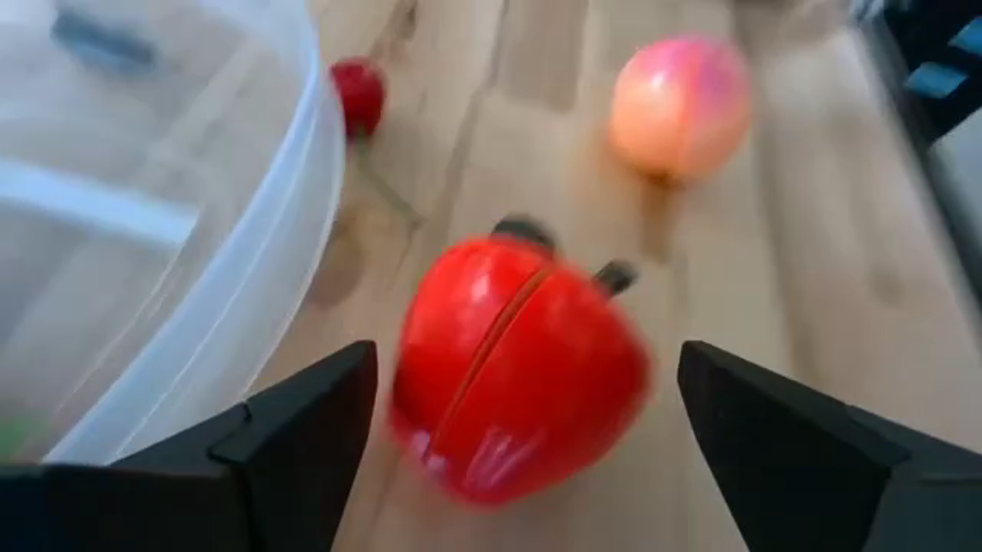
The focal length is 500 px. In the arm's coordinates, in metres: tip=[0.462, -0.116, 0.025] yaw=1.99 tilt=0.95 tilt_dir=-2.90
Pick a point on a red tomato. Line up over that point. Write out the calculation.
Red tomato: at (514, 368)
Going straight down, the gripper lands at: (541, 366)
Error right in the image ≈ -0.011 m
Error up in the image ≈ -0.010 m
Image right, in the arm's axes = (cos(yaw), sin(yaw)) = (cos(1.99), sin(1.99)) = (-0.407, 0.913)
Image up, in the arm's axes = (-sin(yaw), cos(yaw)) = (-0.913, -0.407)
Move = error right × image right + error up × image up = -0.011 × (-0.407, 0.913) + (-0.010) × (-0.913, -0.407) = (0.014, -0.006) m
Target = tip + move = (0.462, -0.116) + (0.014, -0.006) = (0.476, -0.122) m
Distance to move = √(0.014² + (-0.006)²) = 0.015 m
Lined up before moving (within 0.02 m)? 0.015 < 0.02, so yes
